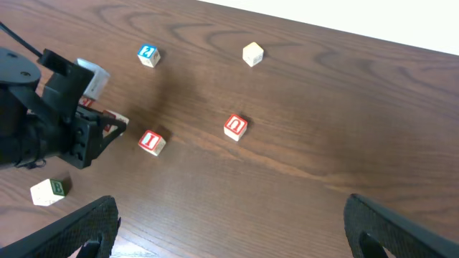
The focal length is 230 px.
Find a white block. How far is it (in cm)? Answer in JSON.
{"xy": [252, 51], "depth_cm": 46.0}
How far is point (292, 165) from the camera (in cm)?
40.1
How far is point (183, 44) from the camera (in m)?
0.508
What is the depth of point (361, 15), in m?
0.476
